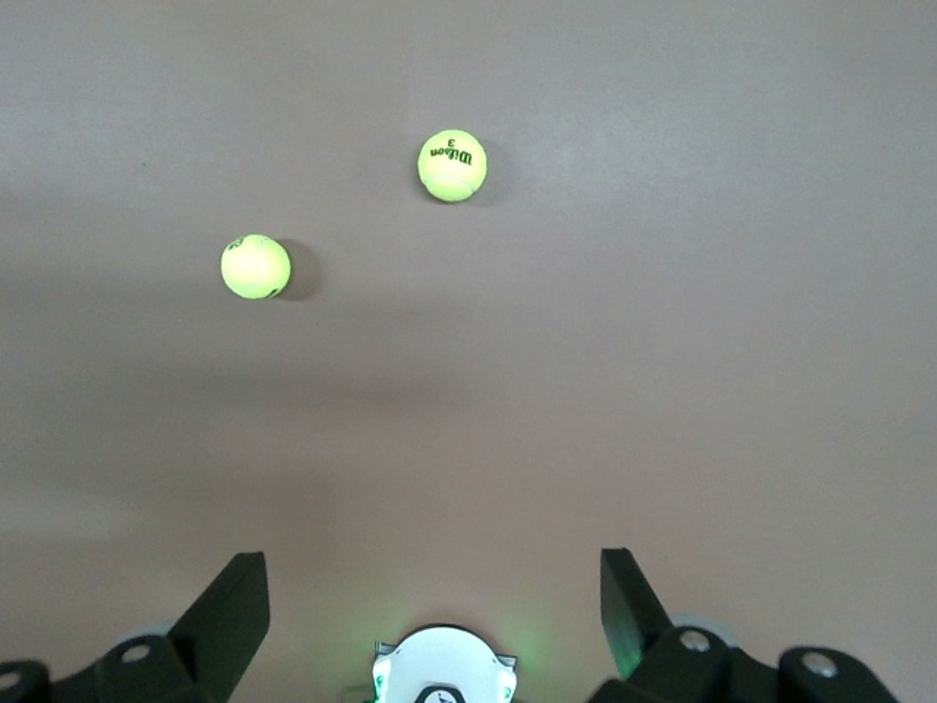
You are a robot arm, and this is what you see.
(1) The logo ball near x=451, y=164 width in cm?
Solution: Roughly 6.8 cm.
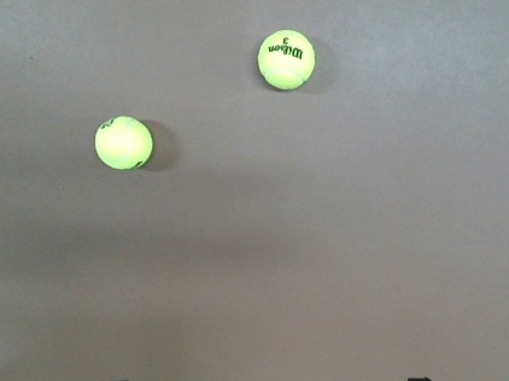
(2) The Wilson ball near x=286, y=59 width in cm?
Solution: Roughly 6.8 cm.
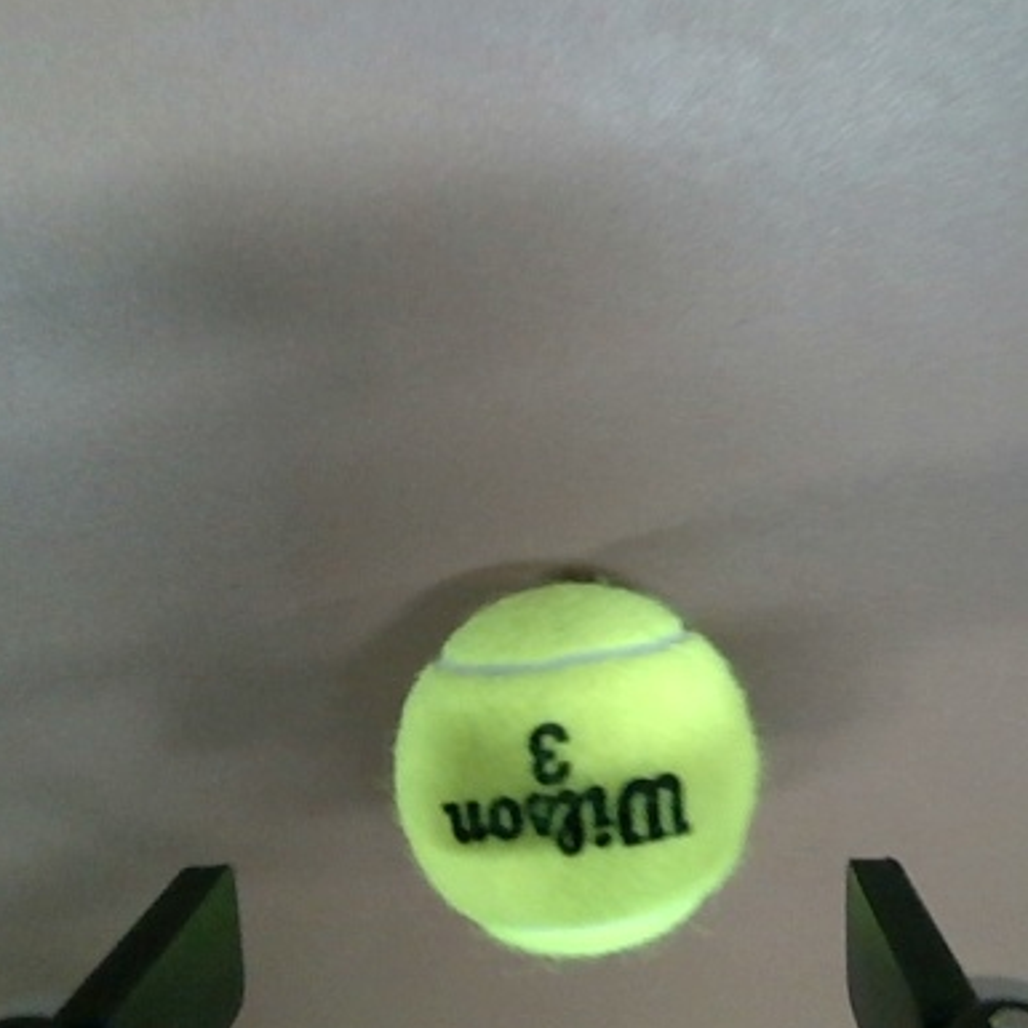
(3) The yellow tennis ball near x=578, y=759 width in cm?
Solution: Roughly 6.6 cm.
